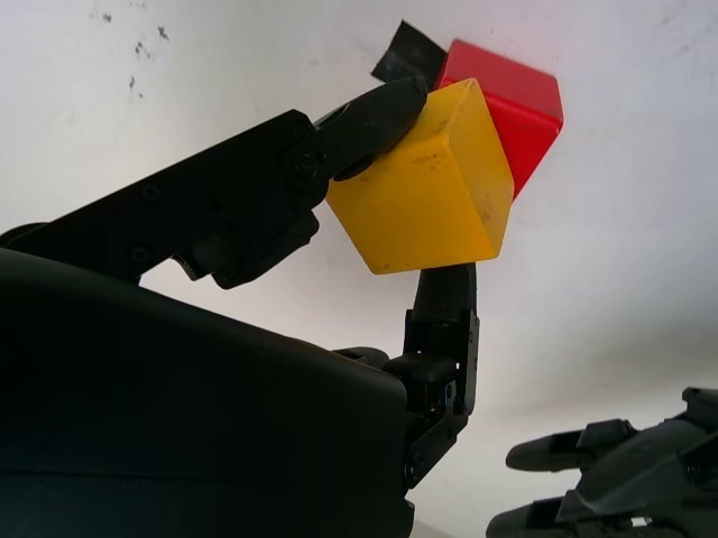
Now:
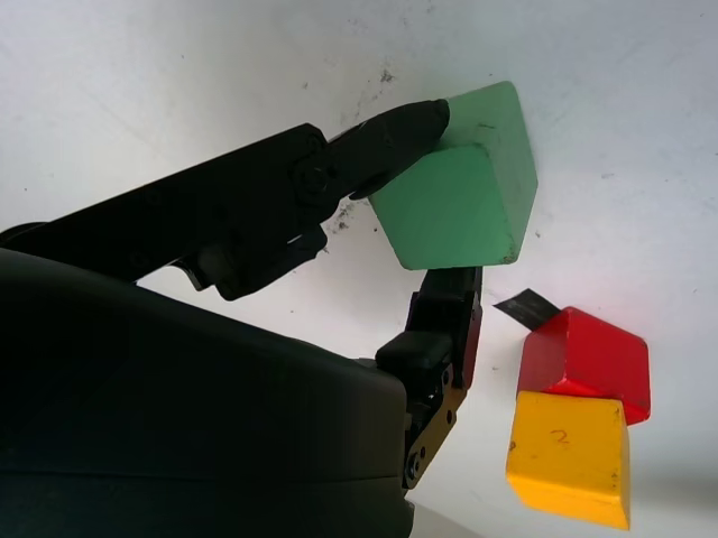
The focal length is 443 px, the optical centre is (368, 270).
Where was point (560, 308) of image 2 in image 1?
[446, 49]
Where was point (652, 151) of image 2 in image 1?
out of view
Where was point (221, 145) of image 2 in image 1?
out of view
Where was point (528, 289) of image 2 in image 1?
[403, 23]
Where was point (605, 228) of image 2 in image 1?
out of view
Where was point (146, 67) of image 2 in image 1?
out of view
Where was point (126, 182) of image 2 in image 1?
out of view
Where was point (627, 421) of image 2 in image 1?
[537, 142]
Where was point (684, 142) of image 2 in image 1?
out of view
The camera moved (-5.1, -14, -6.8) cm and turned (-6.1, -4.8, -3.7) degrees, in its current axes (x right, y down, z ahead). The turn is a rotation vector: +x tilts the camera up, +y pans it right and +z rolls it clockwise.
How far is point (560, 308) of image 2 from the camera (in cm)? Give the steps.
Match in image 1: (446, 49)
Lens distortion: small
Without the rotation = (446, 49) rotated by (6.1, 4.8, 3.7) degrees = (508, -12)
Shift in y = -12 − 308 = -320 px
Pixels from centre = -12 − 270 = -282 px
Depth = (focal length × move down − pixels from centre × move ahead) ÷ shift = (443 × (-14) − (-282) × (-6.8)) ÷ (-320) = (-6202 − 1917.6) ÷ (-320) = -8119.6 ÷ (-320) = 25.4 cm
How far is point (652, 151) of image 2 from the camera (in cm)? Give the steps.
Match in image 1: out of view, so can't triangulate
Depth ≈ 16.6 cm
